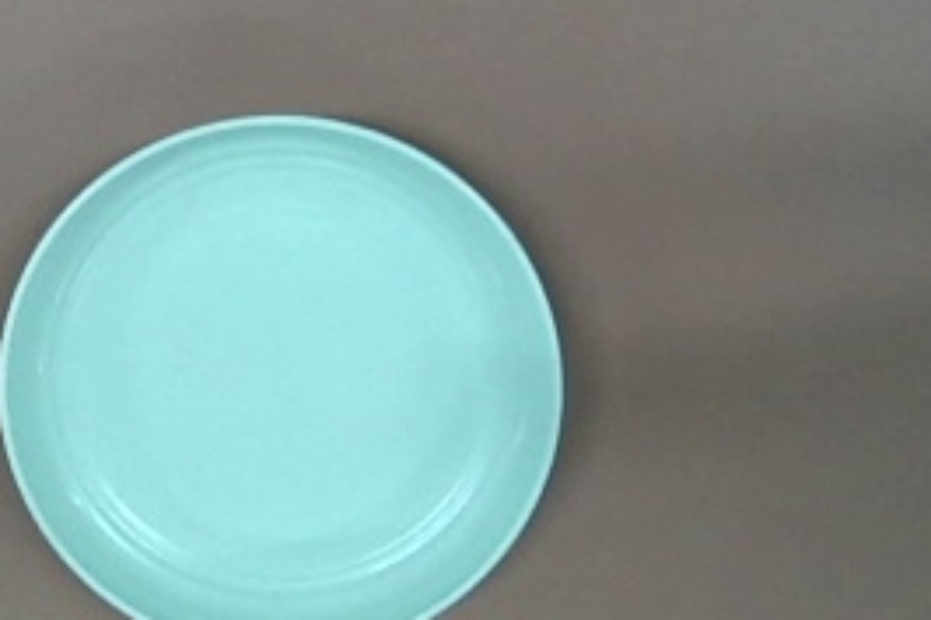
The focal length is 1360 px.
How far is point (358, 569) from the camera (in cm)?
50.5
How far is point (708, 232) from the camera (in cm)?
49.0
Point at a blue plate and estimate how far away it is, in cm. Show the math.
Position in the image: (285, 355)
Opposite edges: (1, 387), (561, 387)
Apparent size = 561 - 1 = 560 px
True size ≈ 19.9 cm
Depth = focal length * true size / apparent size = 1360 * 19.9 / 560 = 48.3 cm
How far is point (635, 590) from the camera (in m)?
0.511
